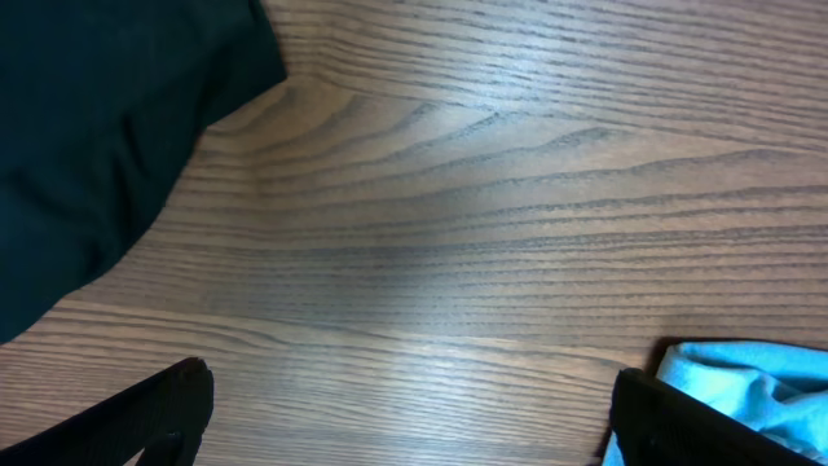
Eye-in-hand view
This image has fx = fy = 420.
Distance from the end of the fingers to the blue garment located at (760, 381), please. (in centimetres) Distance is 22.6 cm.
At what distance from the camera does the black garment located at (127, 71) appear? (in centimetres) Approximately 16.4 cm.
lateral offset of the black garment located at (127, 71) from the gripper fingers? (in centimetres) I'd say 11.3 cm left.
